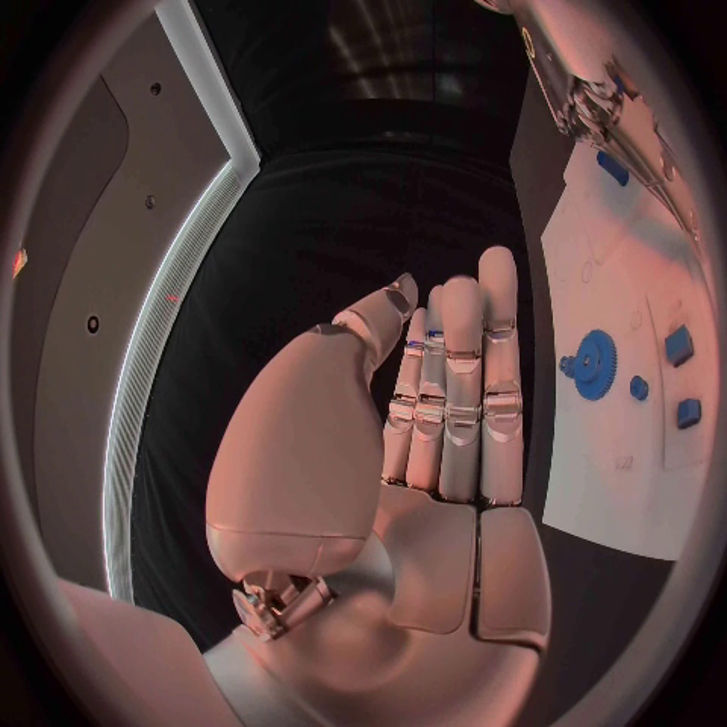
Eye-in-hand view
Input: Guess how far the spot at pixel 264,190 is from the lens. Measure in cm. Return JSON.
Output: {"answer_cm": 125.3}
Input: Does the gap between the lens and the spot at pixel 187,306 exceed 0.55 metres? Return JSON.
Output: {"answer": true}
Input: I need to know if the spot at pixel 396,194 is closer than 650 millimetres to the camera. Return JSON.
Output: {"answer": false}
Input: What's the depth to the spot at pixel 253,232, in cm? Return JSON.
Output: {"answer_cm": 109.1}
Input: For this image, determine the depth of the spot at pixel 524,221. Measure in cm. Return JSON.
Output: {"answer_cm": 36.9}
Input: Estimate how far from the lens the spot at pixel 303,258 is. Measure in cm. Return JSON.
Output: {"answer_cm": 89.2}
